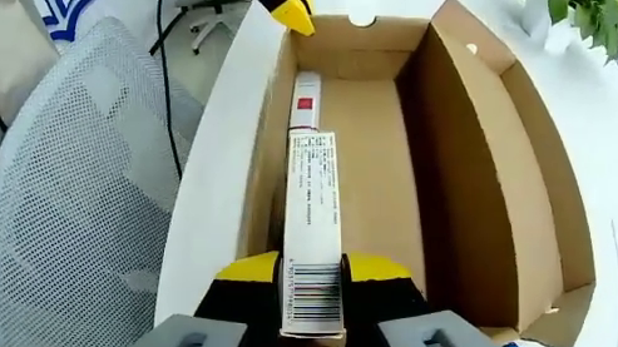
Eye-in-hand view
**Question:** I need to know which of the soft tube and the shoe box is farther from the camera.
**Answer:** The shoe box.

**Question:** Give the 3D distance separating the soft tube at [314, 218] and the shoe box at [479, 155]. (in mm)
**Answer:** About 128 millimetres.

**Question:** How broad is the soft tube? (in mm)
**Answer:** About 26 millimetres.

